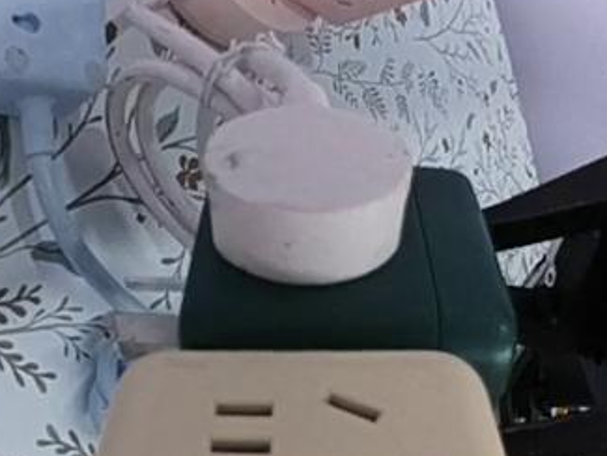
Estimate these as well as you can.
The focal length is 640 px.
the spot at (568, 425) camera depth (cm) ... 11.2
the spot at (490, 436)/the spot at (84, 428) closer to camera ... spot at (490, 436)
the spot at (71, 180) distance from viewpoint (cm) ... 21.4
